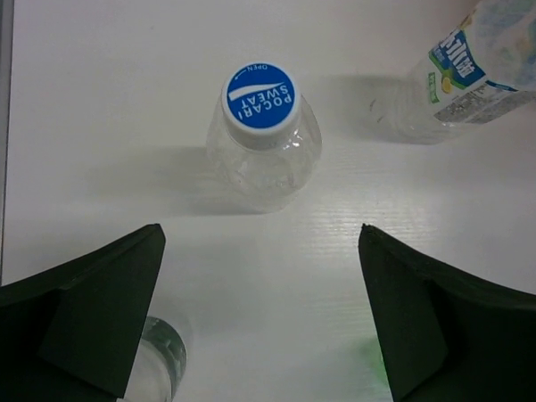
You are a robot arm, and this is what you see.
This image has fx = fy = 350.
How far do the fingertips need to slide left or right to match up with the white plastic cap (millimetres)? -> right by 3 mm
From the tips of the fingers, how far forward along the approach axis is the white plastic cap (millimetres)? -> 24 mm
